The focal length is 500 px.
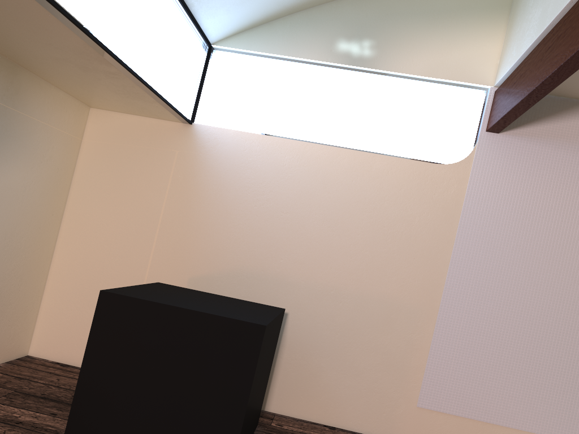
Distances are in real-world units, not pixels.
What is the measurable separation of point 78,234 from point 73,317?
62 centimetres

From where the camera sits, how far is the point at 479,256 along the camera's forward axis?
3412 millimetres

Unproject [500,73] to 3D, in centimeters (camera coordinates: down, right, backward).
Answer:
(-111, 143, -338)

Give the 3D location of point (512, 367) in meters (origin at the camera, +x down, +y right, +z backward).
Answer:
(0.88, 1.50, -3.38)

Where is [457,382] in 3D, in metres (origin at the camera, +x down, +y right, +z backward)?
(0.99, 1.14, -3.42)

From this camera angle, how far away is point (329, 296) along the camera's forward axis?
3519 mm

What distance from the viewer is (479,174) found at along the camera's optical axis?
11.3ft

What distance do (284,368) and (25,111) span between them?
239cm

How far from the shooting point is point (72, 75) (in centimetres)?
296

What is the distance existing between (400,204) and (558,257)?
1104 millimetres

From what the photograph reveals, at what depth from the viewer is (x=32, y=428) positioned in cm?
260

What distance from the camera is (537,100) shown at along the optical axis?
274cm

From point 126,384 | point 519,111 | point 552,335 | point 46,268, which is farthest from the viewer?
point 46,268

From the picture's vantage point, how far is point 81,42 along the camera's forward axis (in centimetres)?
235

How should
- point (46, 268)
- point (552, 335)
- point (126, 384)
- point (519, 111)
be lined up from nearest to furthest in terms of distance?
1. point (126, 384)
2. point (519, 111)
3. point (552, 335)
4. point (46, 268)

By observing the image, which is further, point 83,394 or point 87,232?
point 87,232

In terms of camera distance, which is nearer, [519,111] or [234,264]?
[519,111]

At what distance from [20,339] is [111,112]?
1.78 m

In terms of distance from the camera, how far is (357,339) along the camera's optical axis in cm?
349

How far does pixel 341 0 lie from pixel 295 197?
150 centimetres

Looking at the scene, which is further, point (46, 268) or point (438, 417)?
point (46, 268)

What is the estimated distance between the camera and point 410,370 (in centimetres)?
345

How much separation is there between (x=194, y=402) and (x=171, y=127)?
208 centimetres
